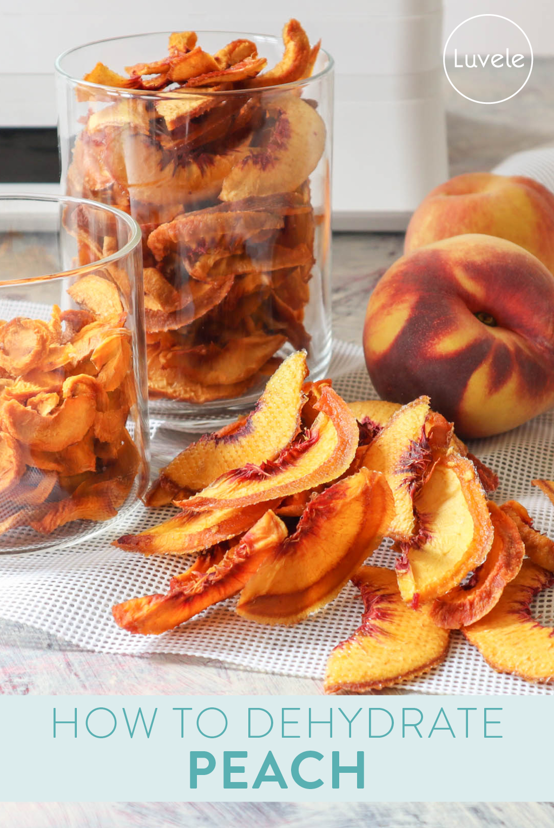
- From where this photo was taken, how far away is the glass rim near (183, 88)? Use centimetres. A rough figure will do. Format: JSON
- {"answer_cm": 53}
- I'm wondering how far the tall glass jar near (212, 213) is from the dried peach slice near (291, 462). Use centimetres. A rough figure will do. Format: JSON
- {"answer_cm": 10}
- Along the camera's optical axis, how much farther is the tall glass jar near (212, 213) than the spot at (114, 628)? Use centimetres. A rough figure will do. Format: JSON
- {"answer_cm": 7}
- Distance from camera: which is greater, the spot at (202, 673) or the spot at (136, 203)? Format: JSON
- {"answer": "spot at (136, 203)"}
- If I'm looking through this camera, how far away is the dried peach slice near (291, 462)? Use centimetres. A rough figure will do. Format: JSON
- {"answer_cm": 49}
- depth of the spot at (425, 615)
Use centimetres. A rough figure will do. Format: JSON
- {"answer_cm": 46}
